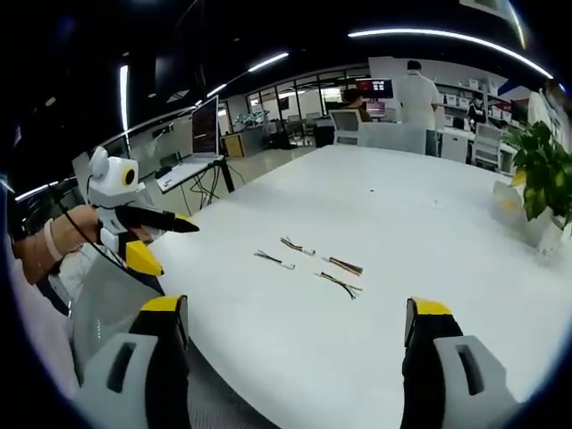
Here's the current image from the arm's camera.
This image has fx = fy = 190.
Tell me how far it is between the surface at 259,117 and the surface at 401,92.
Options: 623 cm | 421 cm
421 cm
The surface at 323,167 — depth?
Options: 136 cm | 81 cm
81 cm
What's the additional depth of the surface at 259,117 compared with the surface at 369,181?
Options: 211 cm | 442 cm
442 cm
